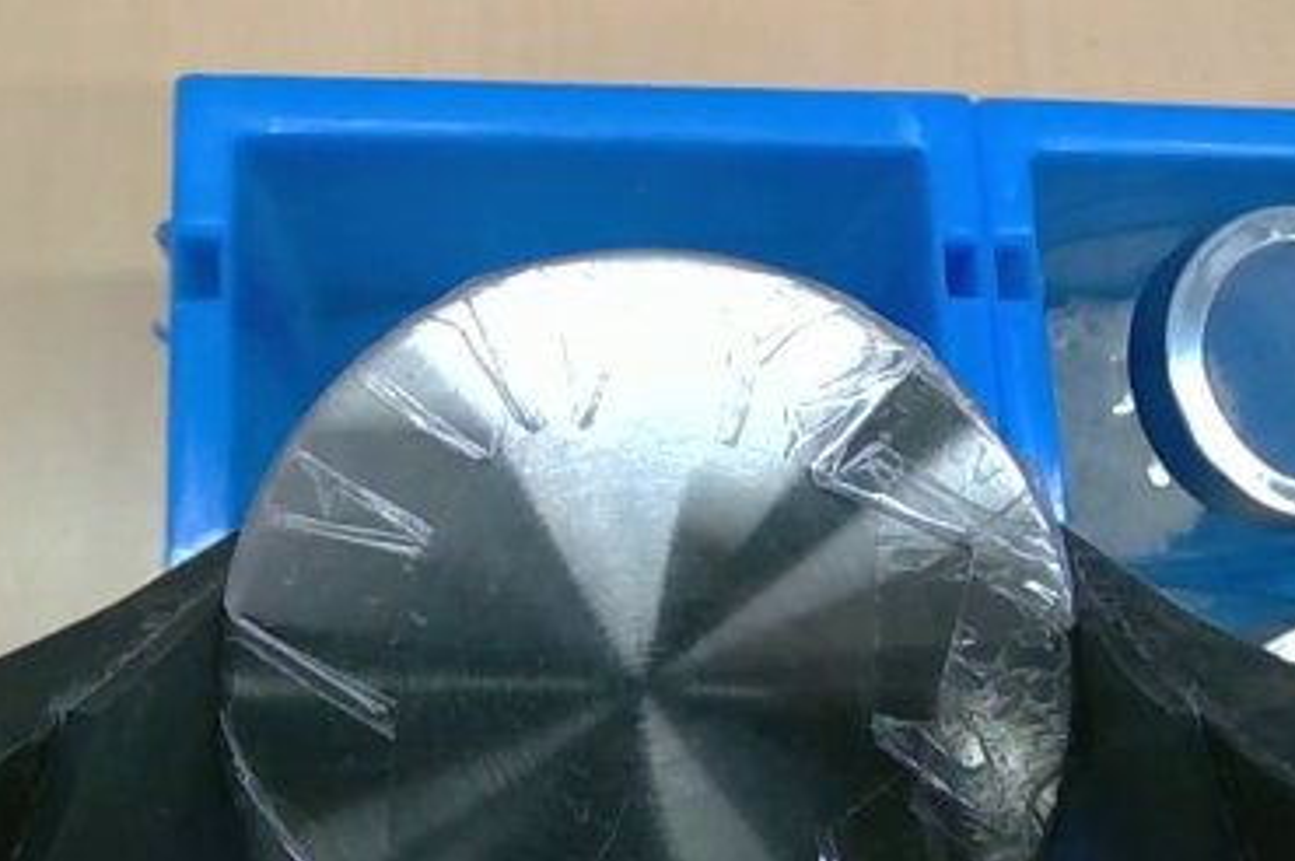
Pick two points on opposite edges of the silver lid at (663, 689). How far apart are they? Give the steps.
Actual size ≈ 6.4 cm
Opposite edges: (229, 689), (1069, 689)
Apparent size = 1069 - 229 = 840 px
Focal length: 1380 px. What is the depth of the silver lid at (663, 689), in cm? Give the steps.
Depth = focal length · actual size / apparent size = 1380 · 6.4 / 840 = 10.5 cm
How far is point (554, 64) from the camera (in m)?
0.376
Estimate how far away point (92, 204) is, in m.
0.345
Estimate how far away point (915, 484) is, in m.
0.104
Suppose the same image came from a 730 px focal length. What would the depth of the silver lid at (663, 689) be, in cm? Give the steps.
Depth = focal length · actual size / apparent size = 730 · 6.4 / 840 = 5.6 cm
